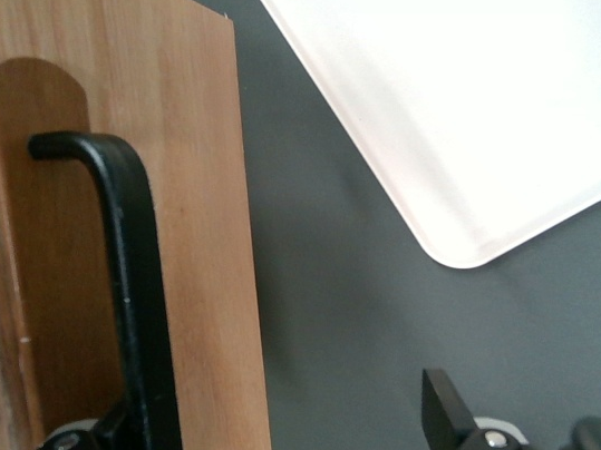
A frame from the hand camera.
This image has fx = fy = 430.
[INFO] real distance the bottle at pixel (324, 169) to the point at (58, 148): Not in the image
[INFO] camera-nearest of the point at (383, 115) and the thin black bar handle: The thin black bar handle
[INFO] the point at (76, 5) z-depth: 13.7 cm
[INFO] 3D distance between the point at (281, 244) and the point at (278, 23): 19.8 cm
